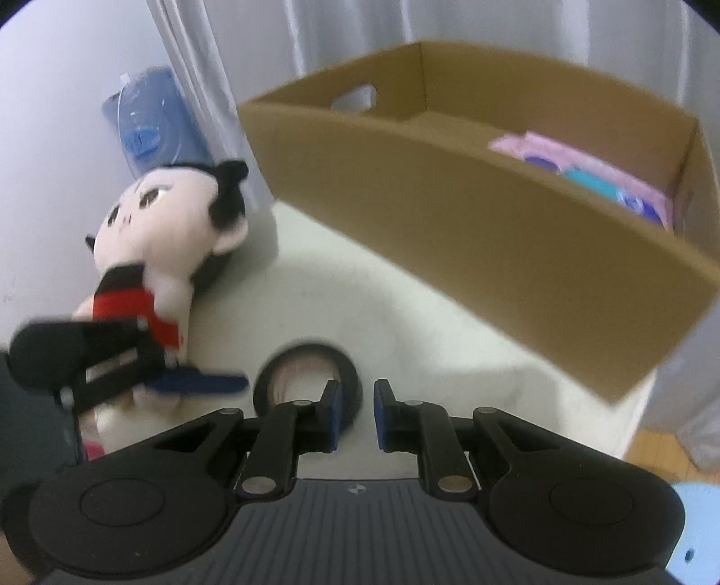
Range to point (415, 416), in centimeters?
9.4 centimeters
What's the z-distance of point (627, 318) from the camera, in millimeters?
107 millimeters
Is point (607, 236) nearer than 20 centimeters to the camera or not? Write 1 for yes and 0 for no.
1
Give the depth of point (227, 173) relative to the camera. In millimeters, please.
232 millimeters
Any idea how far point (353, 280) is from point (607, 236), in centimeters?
17.4 centimeters
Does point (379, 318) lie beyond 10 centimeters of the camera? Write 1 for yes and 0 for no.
1
